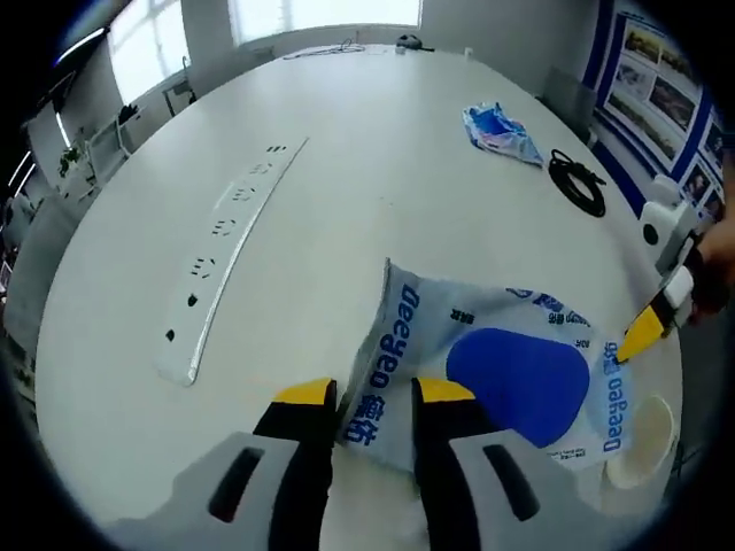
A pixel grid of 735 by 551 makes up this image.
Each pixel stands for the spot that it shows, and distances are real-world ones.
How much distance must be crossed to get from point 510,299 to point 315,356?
128mm

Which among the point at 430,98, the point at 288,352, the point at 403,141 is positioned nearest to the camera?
the point at 288,352

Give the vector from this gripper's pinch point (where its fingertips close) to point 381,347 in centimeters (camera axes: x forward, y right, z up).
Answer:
(-1.1, 0.6, 1.5)

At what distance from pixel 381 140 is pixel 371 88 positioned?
0.241 metres

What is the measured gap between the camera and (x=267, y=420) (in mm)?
72

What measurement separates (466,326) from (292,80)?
2.203 ft

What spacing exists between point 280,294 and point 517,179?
0.874 feet

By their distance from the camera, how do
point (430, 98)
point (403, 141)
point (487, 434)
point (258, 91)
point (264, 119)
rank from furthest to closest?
point (258, 91)
point (430, 98)
point (264, 119)
point (403, 141)
point (487, 434)

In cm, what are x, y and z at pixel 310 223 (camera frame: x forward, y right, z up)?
(18.3, -5.0, 3.9)

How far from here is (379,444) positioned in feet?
0.317

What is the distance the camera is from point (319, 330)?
0.140 metres

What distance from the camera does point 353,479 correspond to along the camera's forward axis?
0.310ft

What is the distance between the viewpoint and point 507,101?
417 millimetres

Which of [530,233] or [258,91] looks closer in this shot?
[530,233]

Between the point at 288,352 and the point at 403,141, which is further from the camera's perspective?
the point at 403,141

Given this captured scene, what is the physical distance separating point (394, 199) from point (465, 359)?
0.139 meters

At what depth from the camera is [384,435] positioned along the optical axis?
99 mm

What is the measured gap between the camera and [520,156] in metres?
0.244

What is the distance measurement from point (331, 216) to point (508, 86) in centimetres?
86.1

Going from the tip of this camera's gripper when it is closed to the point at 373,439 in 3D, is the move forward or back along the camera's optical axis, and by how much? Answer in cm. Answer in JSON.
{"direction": "back", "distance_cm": 2.7}

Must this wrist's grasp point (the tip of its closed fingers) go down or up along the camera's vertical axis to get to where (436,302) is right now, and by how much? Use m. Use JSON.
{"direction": "up", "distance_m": 0.034}

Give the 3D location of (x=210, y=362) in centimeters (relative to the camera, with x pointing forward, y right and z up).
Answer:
(12.4, -10.7, -5.8)

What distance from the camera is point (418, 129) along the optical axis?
0.274 metres

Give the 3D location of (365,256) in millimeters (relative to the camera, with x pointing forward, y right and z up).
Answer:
(167, -6, 11)

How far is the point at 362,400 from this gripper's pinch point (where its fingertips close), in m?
0.024

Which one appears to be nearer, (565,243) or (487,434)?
(487,434)

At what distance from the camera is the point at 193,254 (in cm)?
16.7
